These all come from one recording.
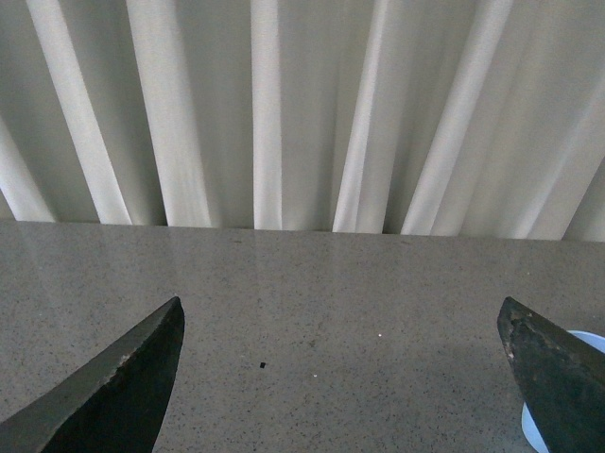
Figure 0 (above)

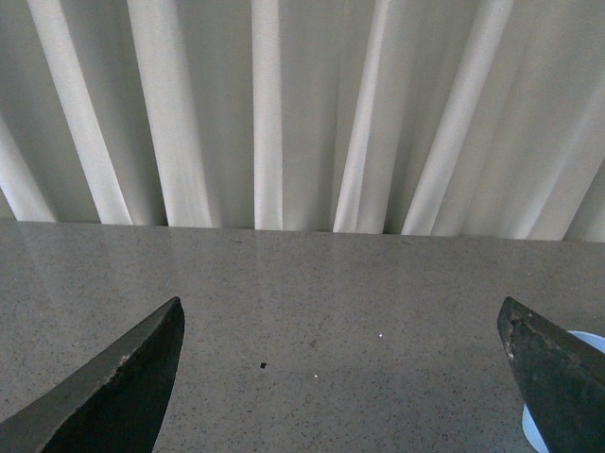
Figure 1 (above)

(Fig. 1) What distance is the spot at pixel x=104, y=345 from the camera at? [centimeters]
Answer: 43.6 centimeters
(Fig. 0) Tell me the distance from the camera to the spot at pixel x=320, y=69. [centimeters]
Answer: 51.4 centimeters
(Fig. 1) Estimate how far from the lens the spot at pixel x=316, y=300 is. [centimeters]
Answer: 50.8 centimeters
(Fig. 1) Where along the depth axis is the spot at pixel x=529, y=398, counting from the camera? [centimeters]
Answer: 8.8 centimeters
